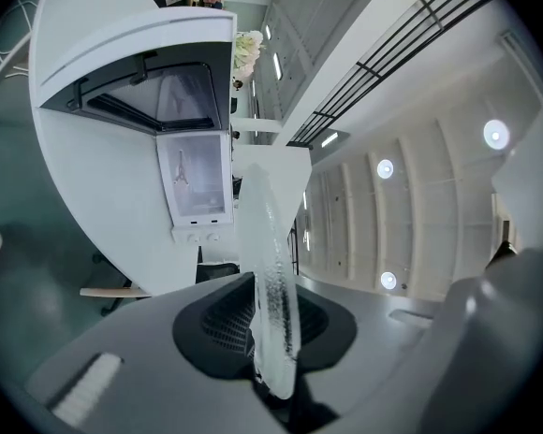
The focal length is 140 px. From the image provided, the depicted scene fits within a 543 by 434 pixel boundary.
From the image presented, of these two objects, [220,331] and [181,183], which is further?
[181,183]

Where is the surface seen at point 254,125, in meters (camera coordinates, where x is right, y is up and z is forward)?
(-0.399, 2.195, 2.996)

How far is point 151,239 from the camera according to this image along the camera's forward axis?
355 millimetres

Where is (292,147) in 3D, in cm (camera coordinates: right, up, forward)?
(64.7, 207.7, 392.3)

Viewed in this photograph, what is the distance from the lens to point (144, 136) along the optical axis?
10.37 inches

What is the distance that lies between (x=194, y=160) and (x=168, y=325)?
1.491ft

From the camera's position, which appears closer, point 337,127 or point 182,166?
point 182,166

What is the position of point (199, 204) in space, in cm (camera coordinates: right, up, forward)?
(-25.3, 4.3, 46.4)

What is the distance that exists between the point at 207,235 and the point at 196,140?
32.4cm

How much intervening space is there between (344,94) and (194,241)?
336.4cm

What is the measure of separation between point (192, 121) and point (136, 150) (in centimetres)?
16.4

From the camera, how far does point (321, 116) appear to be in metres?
2.827

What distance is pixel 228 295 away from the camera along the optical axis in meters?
0.077

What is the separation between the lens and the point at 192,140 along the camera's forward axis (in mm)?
355

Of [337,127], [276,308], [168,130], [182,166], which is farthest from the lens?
[337,127]

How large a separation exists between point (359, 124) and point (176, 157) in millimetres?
4321

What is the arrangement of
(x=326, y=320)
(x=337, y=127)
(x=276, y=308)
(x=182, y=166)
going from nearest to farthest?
(x=326, y=320) < (x=276, y=308) < (x=182, y=166) < (x=337, y=127)

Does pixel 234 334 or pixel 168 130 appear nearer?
pixel 234 334

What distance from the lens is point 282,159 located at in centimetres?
380.0

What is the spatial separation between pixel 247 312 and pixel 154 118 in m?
0.419

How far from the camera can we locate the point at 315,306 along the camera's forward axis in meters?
0.070

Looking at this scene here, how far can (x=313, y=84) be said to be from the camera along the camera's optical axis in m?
1.748

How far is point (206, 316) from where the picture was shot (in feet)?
0.197
